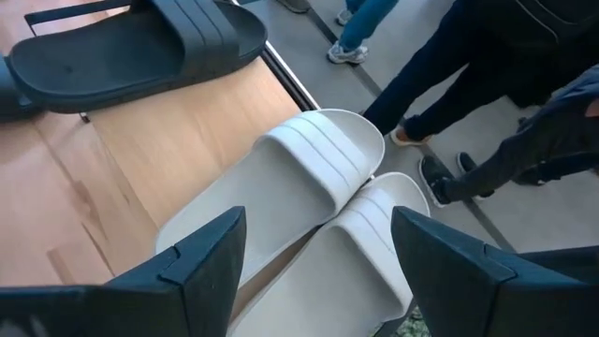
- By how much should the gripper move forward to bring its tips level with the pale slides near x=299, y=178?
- 16.7 cm
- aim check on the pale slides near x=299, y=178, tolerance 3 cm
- no
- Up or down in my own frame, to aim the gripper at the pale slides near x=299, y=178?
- down
